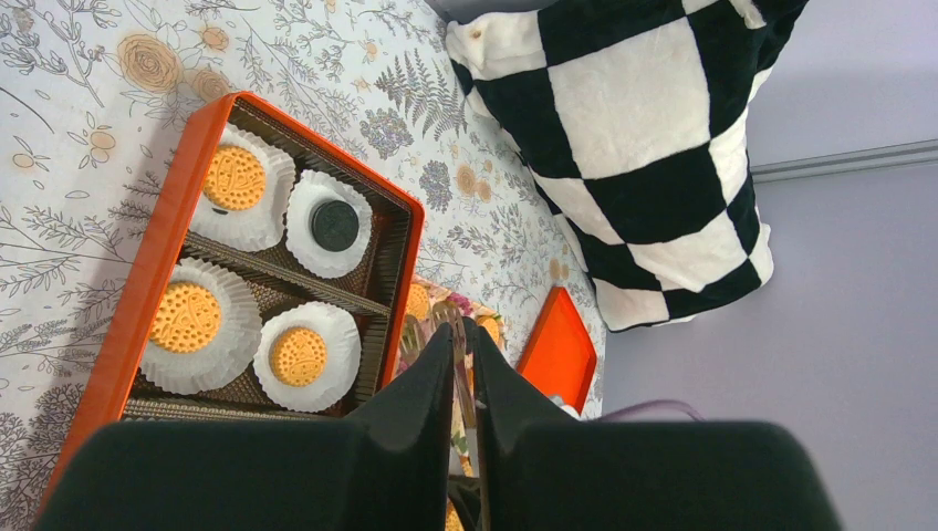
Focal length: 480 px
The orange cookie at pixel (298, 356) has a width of 0.05 m.
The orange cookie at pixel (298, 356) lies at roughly 0.39 m from the camera.
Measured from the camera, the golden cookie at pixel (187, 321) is 0.32 m away.
